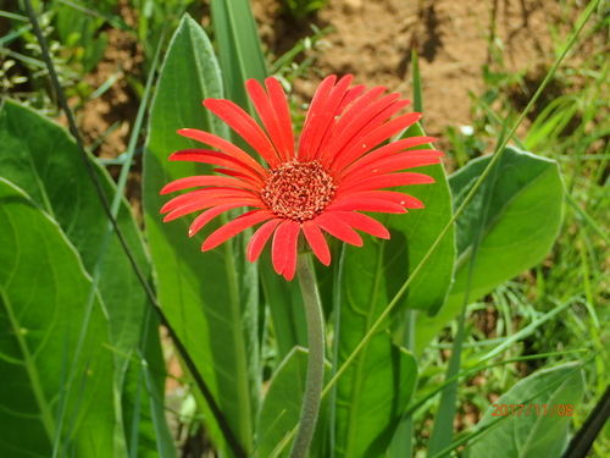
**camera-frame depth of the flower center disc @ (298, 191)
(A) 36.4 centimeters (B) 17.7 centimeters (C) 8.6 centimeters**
A

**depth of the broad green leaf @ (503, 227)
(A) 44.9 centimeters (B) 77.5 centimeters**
A

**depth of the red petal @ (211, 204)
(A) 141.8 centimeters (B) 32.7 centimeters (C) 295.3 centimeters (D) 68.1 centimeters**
B

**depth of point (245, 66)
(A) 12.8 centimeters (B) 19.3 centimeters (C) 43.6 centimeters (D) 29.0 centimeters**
C

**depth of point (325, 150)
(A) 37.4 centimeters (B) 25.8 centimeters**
A

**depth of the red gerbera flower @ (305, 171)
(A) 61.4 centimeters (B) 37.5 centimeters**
B

